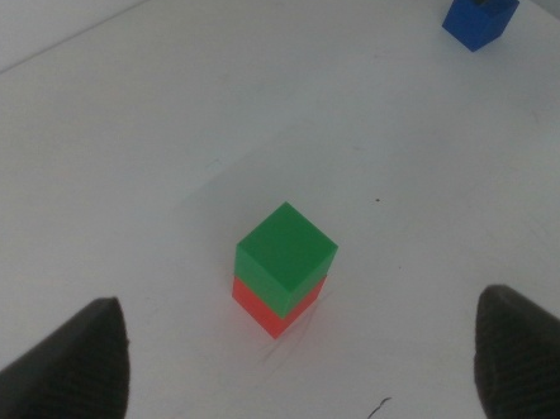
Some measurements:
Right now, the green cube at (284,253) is 10 in from the gripper tips.
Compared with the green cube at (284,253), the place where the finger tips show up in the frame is lower.
